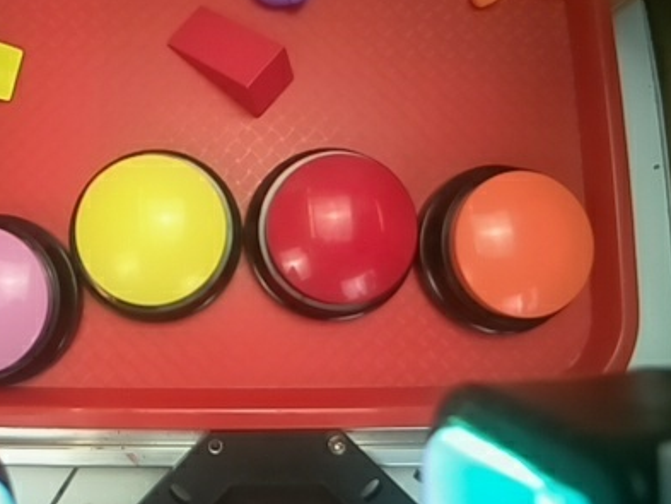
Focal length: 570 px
What depth would a depth sensor at the camera report for the button at (154, 231), in cm? Leave out the unit. 24.7
Please determine whether the spot at pixel (395, 5) is closer to the camera than the spot at pixel (212, 205). Write 1 for yes and 0 for no. 0
How far off is the button at (154, 231) from the spot at pixel (414, 233), in cm? Leave out the unit. 12.5
farther from camera: the spot at pixel (414, 233) or the spot at pixel (545, 53)? spot at pixel (545, 53)
From where this photo was taken, how far away is the spot at pixel (376, 385), in cm? Leave out the unit. 29.6
depth of the spot at pixel (219, 308)
Give it in cm. Leave out the unit. 28.3
Let me know the depth of the spot at pixel (17, 81). Give it in cm. Leave out the unit. 27.7
Estimate, in the real 3D scene, the distance from the spot at pixel (212, 205) to the spot at pixel (219, 308). Give it in cm. Leave out the unit. 5.6
